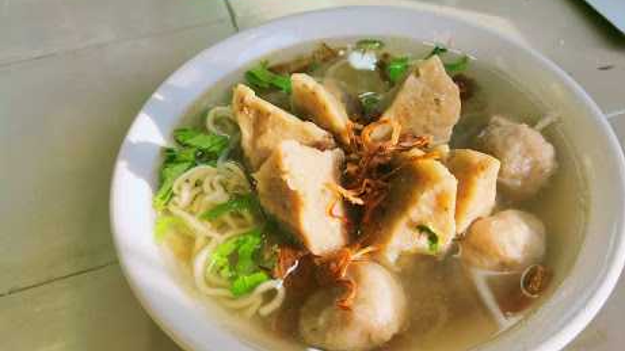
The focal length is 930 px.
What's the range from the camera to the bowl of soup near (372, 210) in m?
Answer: 0.370 meters
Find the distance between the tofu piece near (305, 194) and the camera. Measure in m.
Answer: 0.350 meters
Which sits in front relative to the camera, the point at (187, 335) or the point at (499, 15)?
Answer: the point at (187, 335)
